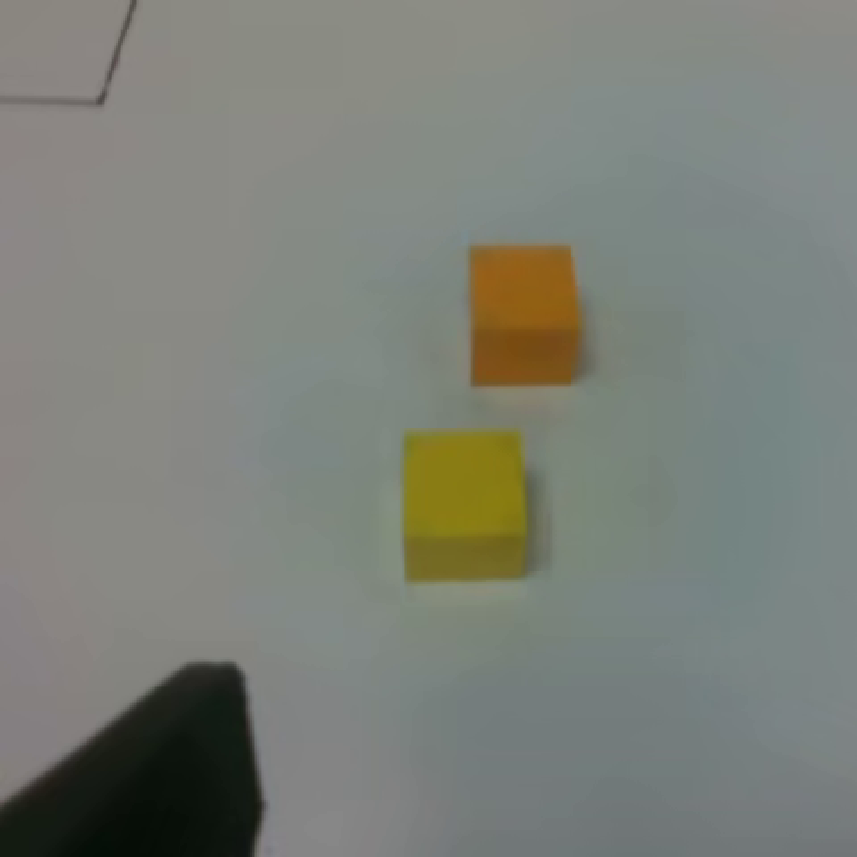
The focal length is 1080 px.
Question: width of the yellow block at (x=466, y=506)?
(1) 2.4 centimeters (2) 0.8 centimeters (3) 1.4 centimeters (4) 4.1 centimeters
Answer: 4

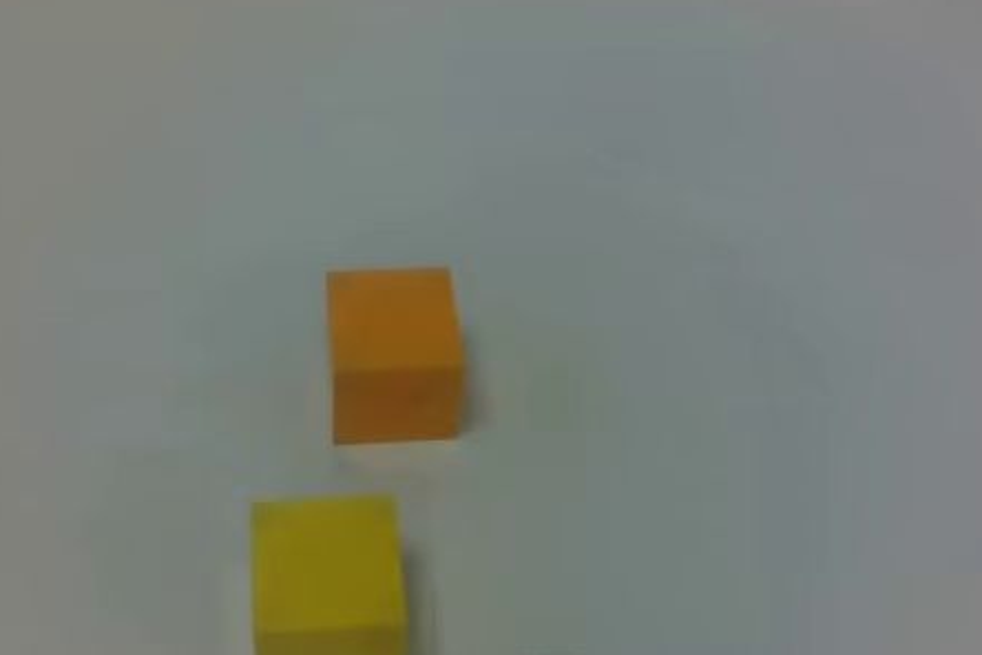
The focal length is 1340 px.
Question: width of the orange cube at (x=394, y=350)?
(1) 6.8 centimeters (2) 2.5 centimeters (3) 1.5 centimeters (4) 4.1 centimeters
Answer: 4

